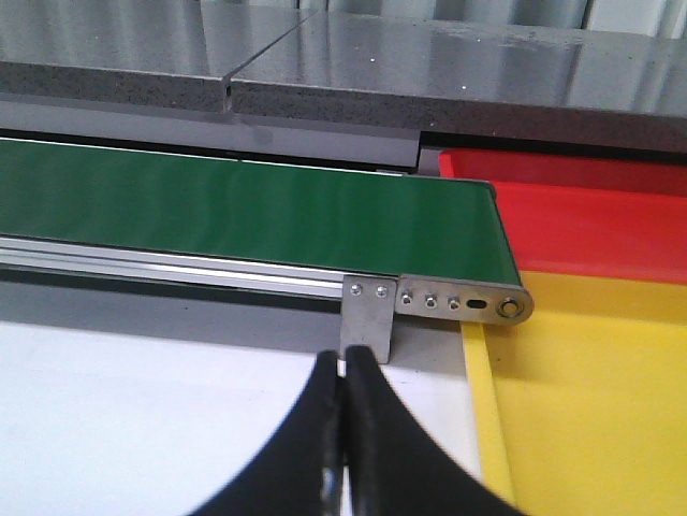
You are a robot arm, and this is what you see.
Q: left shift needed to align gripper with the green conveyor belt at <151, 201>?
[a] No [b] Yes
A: [b] Yes
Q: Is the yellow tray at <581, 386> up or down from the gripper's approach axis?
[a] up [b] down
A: [b] down
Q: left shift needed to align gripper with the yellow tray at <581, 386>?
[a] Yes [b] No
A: [b] No
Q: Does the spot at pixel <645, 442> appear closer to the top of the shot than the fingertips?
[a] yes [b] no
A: [b] no
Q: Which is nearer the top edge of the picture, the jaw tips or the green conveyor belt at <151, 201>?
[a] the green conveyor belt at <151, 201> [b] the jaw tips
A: [a] the green conveyor belt at <151, 201>
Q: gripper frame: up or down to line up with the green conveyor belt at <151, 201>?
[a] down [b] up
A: [a] down
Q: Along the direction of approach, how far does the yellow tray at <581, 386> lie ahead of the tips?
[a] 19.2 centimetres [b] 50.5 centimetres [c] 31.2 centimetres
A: [a] 19.2 centimetres
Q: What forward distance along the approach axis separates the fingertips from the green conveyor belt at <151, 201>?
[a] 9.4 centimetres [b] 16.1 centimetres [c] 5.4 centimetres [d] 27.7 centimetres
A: [d] 27.7 centimetres
